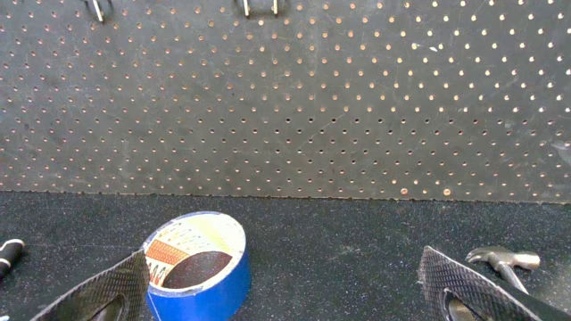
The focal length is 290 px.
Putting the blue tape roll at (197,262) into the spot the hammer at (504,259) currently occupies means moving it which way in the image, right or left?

Right

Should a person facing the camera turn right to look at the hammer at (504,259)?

No

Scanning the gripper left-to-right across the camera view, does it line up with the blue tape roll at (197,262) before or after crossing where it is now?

Before

